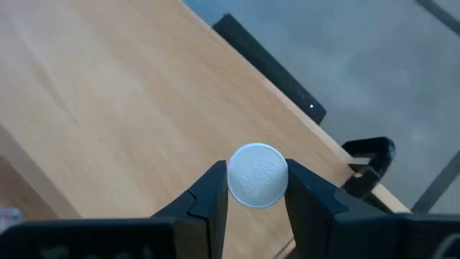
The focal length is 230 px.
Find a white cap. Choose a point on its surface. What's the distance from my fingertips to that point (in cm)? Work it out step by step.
Where the fingertips would meet: at (256, 170), depth ≈ 10.9 cm
White cap: at (257, 165), depth ≈ 9.7 cm
Ahead = object depth - fingertip depth = 9.7 - 10.9 = -1.2 cm
Right of the fingertips ≈ -0.1 cm
Down from the fingertips ≈ -0.4 cm
Straight-line distance = √(ahead² + right² + down²) = √((-1.2)² + (-0.1)² + (-0.4)²) = 1.3 cm
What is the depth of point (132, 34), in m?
0.22
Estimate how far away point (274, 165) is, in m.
0.10
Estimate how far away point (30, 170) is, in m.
0.34
